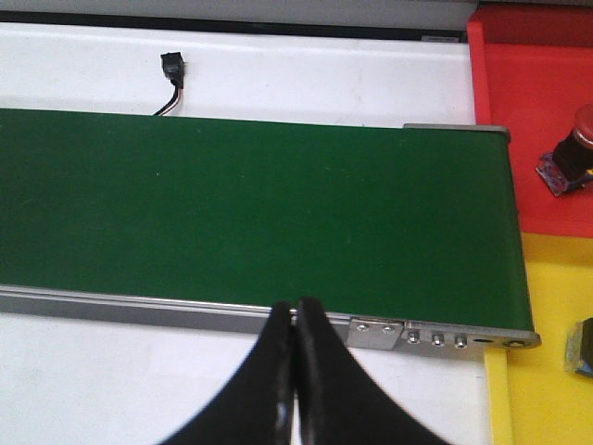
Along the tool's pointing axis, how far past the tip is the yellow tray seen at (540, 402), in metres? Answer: ~0.153 m
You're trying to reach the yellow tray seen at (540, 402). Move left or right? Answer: right
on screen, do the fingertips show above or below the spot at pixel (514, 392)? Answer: above
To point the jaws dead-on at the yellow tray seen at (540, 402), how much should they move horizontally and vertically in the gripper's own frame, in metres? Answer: right: 0.165 m and down: 0.162 m
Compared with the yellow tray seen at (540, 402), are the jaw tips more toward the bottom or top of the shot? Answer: top
